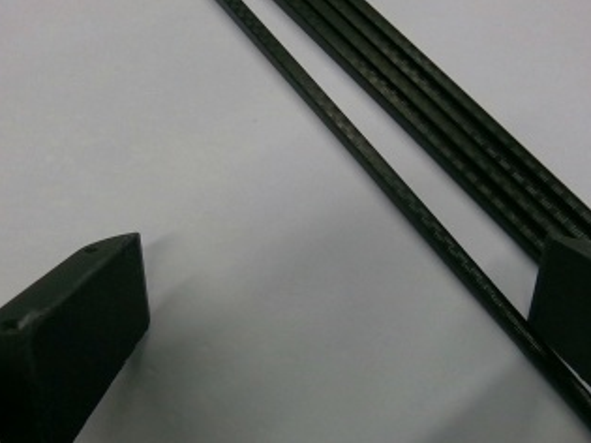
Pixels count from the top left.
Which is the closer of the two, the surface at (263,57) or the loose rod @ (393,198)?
loose rod @ (393,198)

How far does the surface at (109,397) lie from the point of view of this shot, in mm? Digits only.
93

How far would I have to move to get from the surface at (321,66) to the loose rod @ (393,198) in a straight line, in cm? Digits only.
5.2

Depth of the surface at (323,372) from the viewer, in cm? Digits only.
9.4

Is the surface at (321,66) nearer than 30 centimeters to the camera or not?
Yes

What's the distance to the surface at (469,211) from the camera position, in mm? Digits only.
111

